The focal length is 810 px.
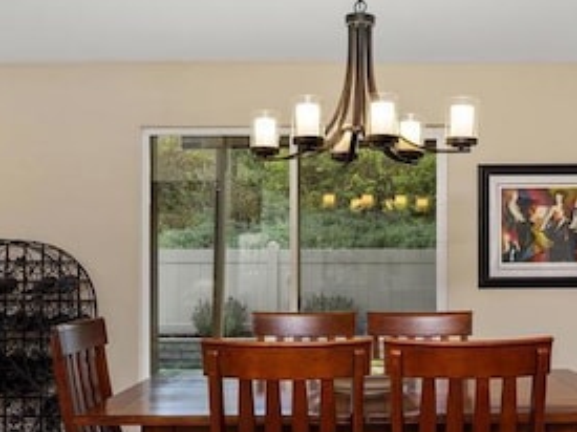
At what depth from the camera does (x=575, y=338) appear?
4162 mm

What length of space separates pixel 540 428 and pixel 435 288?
2128 mm

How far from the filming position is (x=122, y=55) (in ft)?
14.4

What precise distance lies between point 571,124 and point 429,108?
0.76m

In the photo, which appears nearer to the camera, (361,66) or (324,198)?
(361,66)

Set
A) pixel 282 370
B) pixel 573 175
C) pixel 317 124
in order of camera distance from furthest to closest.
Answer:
1. pixel 573 175
2. pixel 317 124
3. pixel 282 370

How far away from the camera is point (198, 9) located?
3998mm

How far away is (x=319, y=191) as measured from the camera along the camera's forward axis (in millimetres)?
4456

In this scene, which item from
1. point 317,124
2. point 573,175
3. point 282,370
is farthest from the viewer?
point 573,175

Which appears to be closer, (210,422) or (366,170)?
(210,422)

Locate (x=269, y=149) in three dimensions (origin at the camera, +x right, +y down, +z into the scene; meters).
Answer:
(-0.06, -0.22, 2.77)

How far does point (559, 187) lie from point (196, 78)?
202 cm

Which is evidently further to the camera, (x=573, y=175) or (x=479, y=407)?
(x=573, y=175)

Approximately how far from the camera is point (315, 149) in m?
2.66

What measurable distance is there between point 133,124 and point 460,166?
5.79ft

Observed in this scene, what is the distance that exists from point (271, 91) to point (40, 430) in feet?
7.02

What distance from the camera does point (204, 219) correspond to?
14.8 ft

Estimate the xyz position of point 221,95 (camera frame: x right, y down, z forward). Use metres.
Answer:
(-0.35, -0.64, 4.44)

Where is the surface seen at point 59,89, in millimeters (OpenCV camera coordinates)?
(-1212, -670, 4498)

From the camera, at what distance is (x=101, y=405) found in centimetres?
264

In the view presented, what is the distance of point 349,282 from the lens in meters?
4.43

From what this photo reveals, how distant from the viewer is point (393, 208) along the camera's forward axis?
441 centimetres

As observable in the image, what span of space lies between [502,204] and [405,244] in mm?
558
